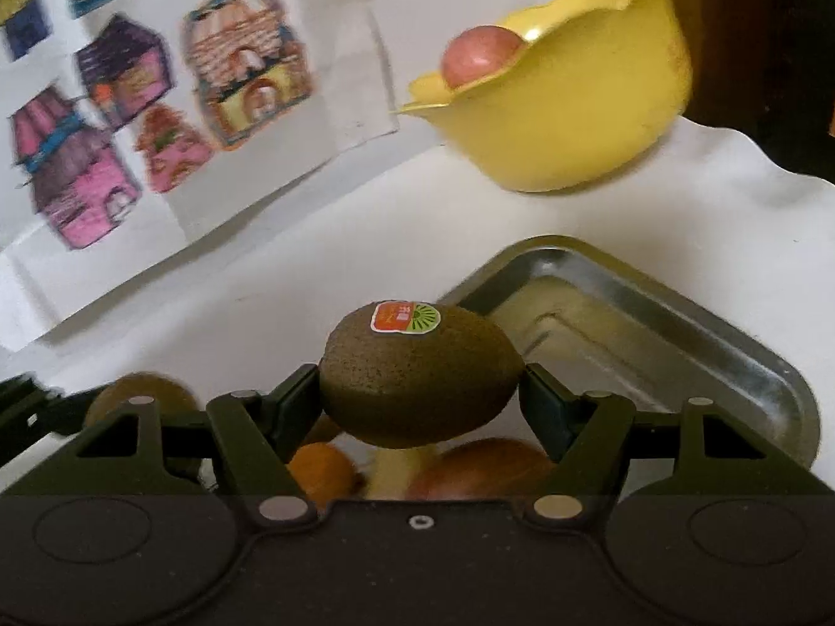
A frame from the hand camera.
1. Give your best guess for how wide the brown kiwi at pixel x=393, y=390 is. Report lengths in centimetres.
Something like 3.4 centimetres.
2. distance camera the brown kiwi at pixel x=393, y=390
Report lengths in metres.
Approximately 0.101 metres.
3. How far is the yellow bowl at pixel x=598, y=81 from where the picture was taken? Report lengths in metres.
It's 0.208 metres away.
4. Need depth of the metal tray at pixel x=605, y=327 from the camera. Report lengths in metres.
The metal tray at pixel x=605, y=327 sits about 0.226 metres away.
